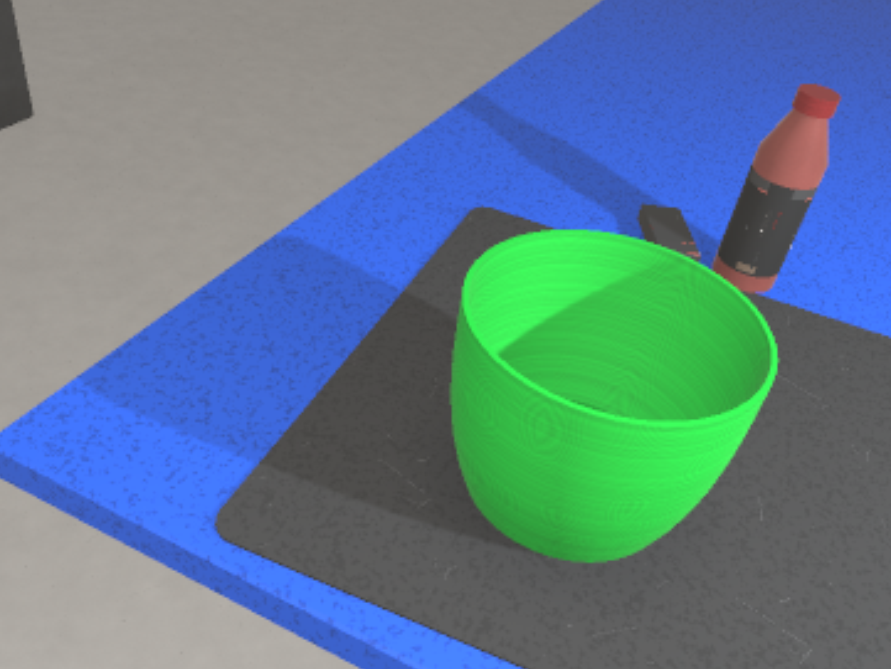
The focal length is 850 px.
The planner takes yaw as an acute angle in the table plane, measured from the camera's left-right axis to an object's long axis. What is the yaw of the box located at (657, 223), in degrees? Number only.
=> 89
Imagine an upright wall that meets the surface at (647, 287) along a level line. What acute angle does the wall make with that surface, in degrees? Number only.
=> 1
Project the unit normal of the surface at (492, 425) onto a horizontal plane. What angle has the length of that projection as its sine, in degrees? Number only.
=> 87
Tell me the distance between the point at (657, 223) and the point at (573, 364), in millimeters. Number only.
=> 241
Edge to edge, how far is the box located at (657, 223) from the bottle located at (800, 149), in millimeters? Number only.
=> 16
